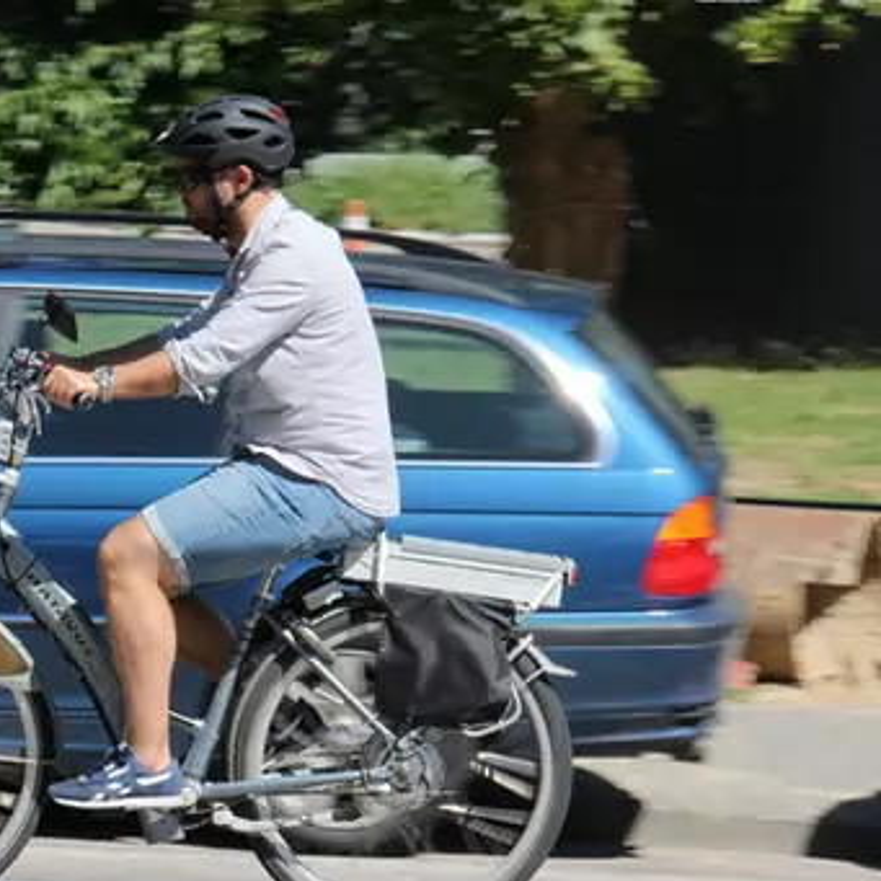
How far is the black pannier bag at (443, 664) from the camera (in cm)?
1106.2
